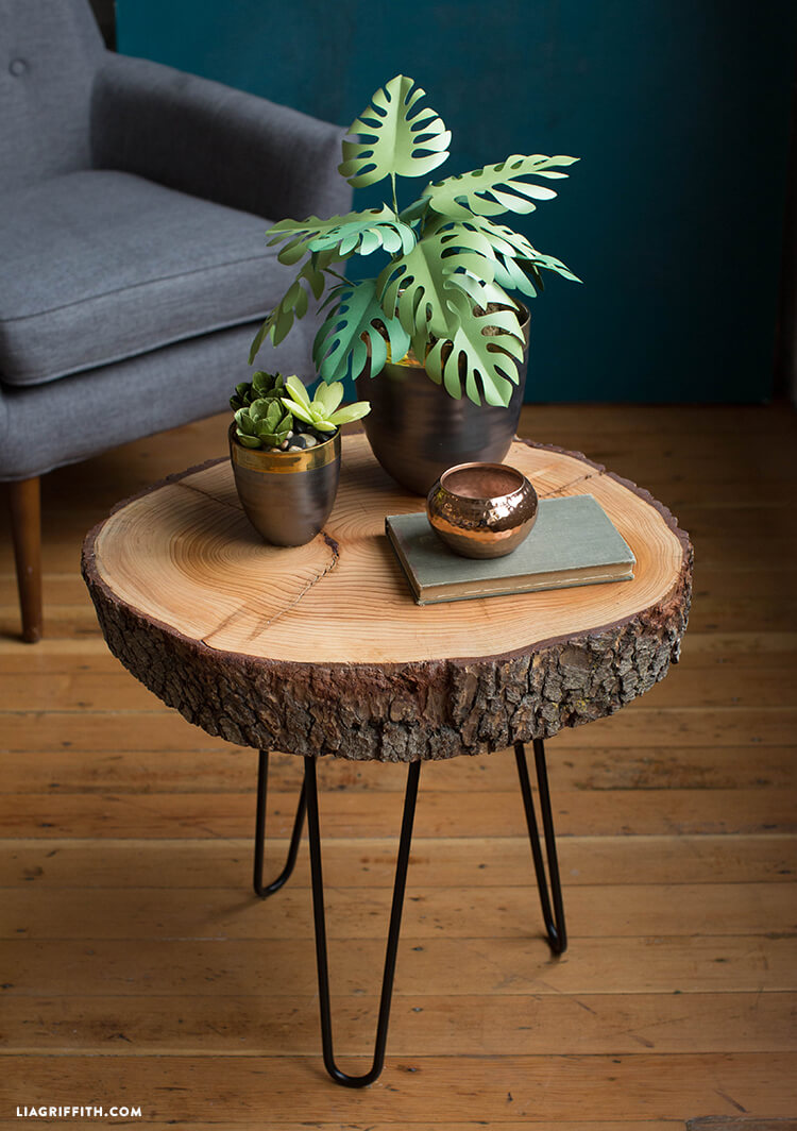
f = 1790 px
Prompt: For a two-finger grasp, how wide is the copper bowl (meters)? Roughly is fine.
Response: 0.1m

Prompt: Do you know how wide the small pot with gold band at (x=286, y=489) is (meters)? Roughly is fine.
Response: 0.1m

Prompt: Give the 3D distance separating the small pot with gold band at (x=286, y=489) and the wood slice table at (x=376, y=647). [meters] Roughly is fine.
Response: 0.2m

Prompt: How long is the gray-green book at (x=529, y=567) in actual size (meters)? Roughly is fine.
Response: 0.2m

Prompt: Work out how far the gray-green book at (x=529, y=567) is from the camera's viewpoint. [meters] Roughly is fine.
Response: 1.5m

Prompt: How much distance separates the camera from the wood slice table (meters)? Roughly is fine.
Response: 1.5m

